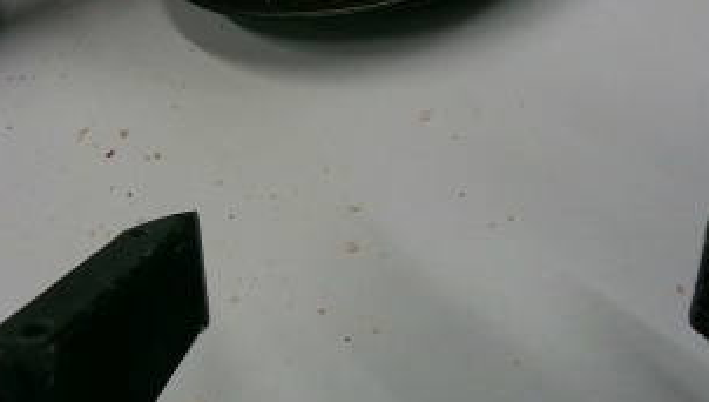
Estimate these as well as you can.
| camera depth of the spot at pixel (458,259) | 13.4 centimetres |
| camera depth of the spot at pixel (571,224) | 13.0 centimetres |
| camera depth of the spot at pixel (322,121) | 17.5 centimetres |
